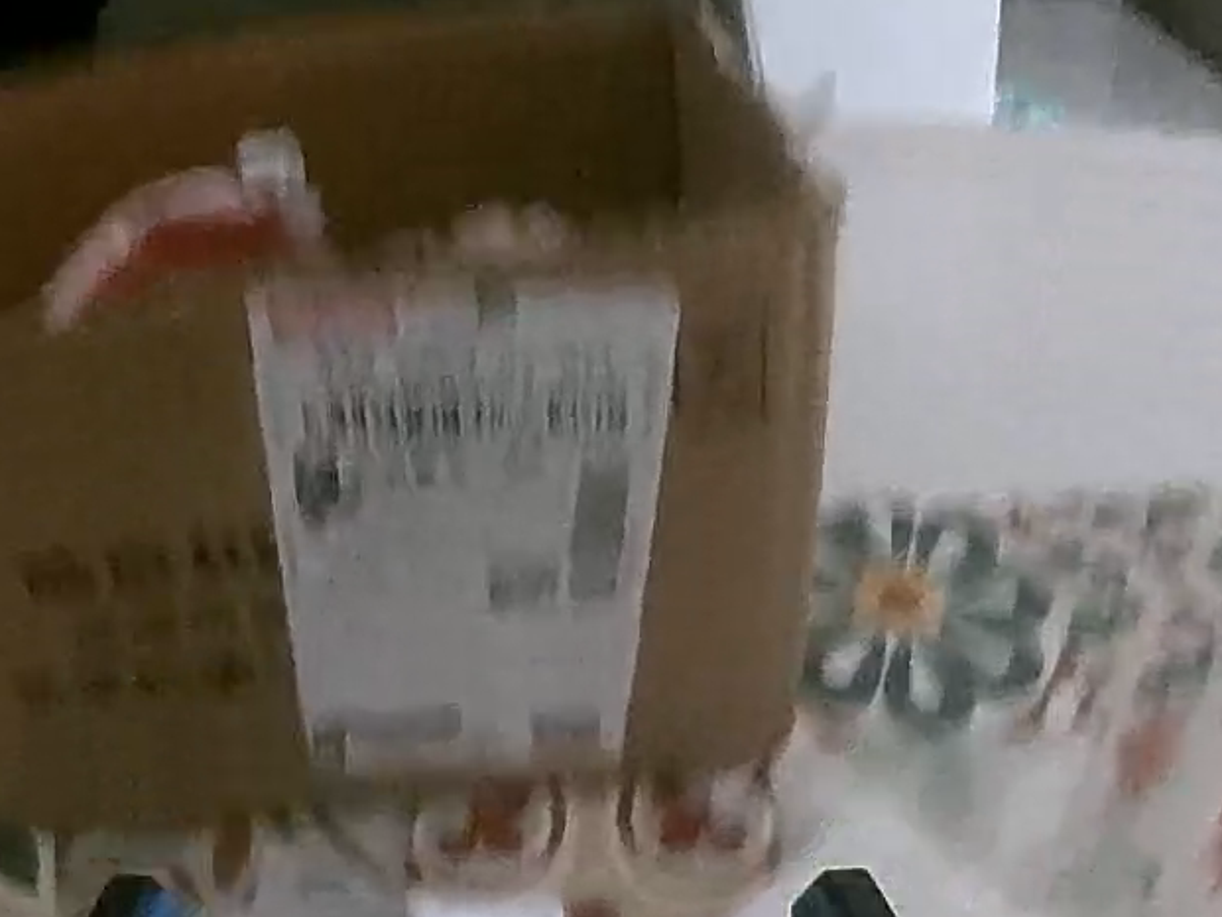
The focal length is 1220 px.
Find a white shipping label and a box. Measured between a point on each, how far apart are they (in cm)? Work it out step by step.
White shipping label: pixel (461, 451), depth ~ 22.5 cm
Box: pixel (12, 530), depth ~ 23.2 cm
Gap in the image plane ~ 9.2 cm
Depth gap = 23.2 - 22.5 = 0.7 cm
Total distance = sqrt(gap in the image plane**2 + depth gap**2) = sqrt(9.2**2 + 0.7**2) = 9.2 cm
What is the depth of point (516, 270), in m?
0.199
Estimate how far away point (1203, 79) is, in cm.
249.5
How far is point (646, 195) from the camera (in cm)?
33.8
